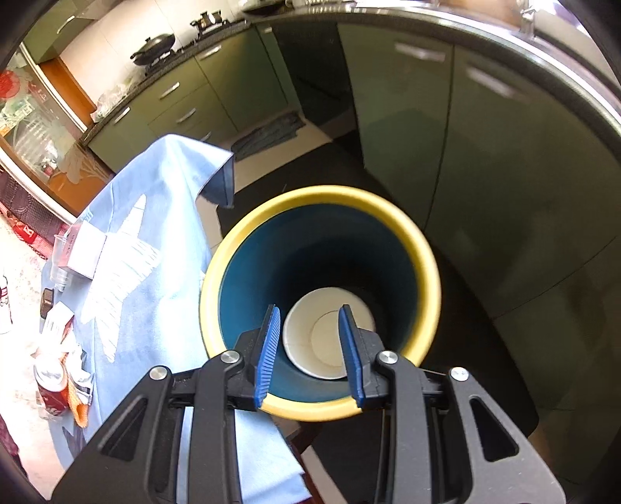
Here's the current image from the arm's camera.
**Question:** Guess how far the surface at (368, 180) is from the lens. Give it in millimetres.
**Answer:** I'd say 1042 mm.

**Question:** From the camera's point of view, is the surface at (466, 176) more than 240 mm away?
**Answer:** Yes.

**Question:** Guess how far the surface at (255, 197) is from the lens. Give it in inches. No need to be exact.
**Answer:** Somewhere near 48 in.

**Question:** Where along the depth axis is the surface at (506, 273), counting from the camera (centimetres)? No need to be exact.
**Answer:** 45 cm or so.

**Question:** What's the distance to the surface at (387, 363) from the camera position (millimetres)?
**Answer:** Depth: 71 mm.

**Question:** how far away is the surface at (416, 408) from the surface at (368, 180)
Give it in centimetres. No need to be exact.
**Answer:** Around 109 cm.

